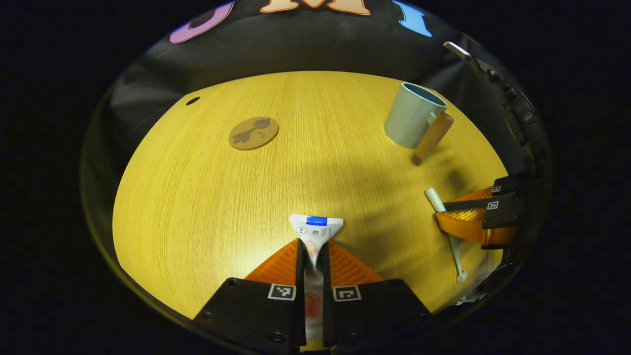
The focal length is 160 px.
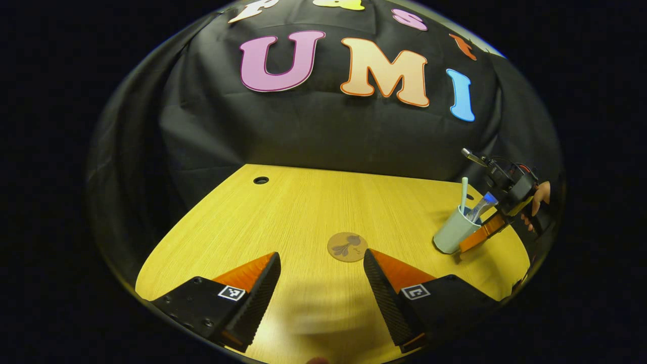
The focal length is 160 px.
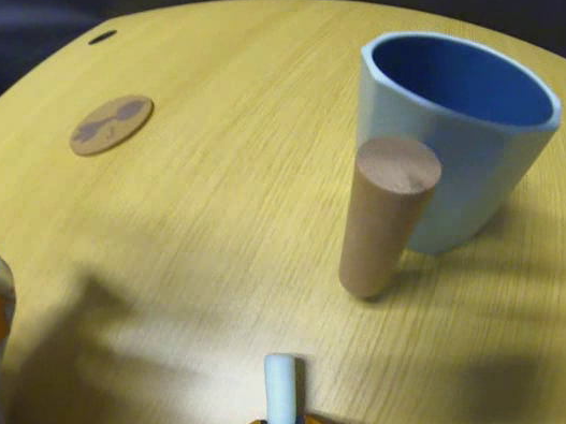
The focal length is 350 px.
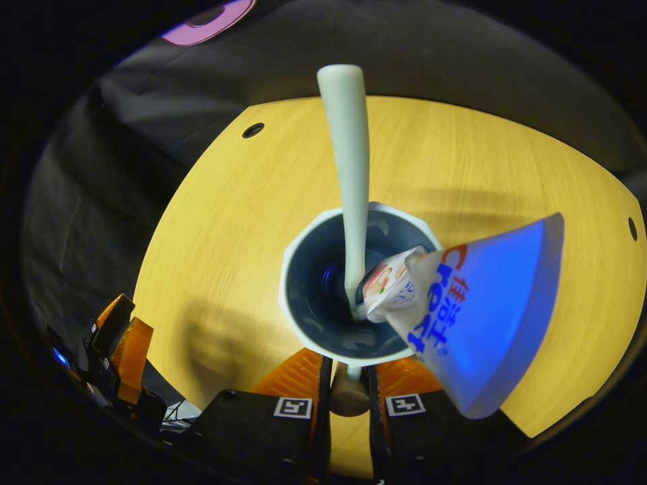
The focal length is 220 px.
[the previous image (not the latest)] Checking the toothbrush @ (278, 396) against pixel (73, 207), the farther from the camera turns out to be pixel (73, 207).
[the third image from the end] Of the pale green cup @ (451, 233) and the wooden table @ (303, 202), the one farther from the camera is the wooden table.
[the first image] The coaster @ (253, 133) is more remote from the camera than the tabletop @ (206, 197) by 1.9 inches.
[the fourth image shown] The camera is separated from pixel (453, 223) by 7.6 inches.
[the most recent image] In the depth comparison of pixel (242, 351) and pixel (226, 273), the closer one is pixel (242, 351).
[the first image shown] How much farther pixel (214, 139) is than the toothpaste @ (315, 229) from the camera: 2.5 inches.
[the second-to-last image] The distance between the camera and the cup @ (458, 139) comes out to 3.7 inches.
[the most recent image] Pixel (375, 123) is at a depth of 10.9 inches.
